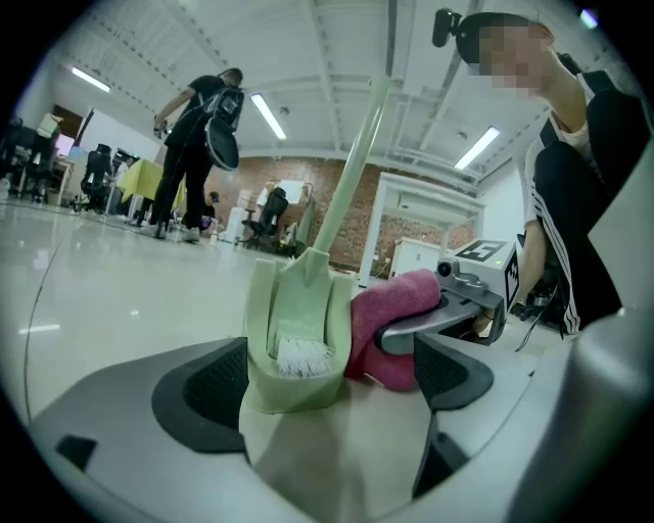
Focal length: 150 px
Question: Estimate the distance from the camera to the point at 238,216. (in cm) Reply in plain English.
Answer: The point at 238,216 sits about 319 centimetres away.

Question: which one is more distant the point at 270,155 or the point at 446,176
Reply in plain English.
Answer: The point at 270,155, by depth.

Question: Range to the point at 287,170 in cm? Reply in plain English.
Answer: The depth is 340 centimetres.

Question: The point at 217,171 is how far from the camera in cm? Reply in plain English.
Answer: That's 378 centimetres.

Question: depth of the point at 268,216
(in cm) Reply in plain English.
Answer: Somewhere near 240 centimetres.

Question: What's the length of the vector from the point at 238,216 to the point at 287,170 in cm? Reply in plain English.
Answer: Best guess: 163 centimetres.

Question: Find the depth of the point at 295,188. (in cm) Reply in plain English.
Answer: The camera is 291 centimetres from the point at 295,188.

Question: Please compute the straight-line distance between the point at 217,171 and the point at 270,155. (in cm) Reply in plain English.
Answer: About 201 centimetres, straight-line.

